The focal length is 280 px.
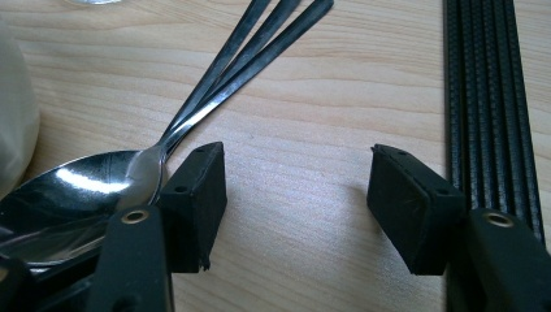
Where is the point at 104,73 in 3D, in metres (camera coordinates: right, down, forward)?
(-0.084, -0.040, 0.138)

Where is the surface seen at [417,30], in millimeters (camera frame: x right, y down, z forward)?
(80, -70, 157)

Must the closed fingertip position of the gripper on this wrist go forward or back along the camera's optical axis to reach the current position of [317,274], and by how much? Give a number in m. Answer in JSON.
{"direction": "back", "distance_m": 0.017}

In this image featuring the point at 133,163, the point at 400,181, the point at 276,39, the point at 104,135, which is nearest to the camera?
the point at 400,181

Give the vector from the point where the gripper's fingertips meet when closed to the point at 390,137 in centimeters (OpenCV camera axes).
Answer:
(4.1, -1.5, 0.9)

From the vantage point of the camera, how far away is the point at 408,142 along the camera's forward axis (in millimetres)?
121

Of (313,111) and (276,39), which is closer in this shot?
(313,111)

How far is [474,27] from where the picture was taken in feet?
0.505

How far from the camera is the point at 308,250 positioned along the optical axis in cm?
9.9

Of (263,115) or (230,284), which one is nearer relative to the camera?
(230,284)

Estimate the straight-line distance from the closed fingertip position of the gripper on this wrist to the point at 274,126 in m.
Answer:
0.024

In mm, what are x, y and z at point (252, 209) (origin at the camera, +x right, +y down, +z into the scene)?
(-8, 20, 106)

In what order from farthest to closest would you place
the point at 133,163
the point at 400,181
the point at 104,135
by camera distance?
the point at 104,135 → the point at 133,163 → the point at 400,181

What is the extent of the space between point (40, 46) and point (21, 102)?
0.078 meters

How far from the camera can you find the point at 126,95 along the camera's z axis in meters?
0.131

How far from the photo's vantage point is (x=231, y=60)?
143mm

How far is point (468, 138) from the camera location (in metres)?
0.120

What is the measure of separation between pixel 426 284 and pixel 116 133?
0.133 m

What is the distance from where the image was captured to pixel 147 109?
127 millimetres

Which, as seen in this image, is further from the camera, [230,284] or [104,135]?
[104,135]

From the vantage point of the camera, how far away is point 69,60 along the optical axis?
0.467 ft

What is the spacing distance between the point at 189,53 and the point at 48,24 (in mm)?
85

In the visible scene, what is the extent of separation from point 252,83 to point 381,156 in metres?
0.074

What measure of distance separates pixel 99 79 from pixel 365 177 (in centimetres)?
13.2

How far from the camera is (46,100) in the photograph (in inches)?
5.10

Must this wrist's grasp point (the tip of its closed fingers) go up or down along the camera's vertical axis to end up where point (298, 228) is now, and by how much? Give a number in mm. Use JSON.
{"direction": "down", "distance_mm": 20}

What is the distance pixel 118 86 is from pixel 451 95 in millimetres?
157
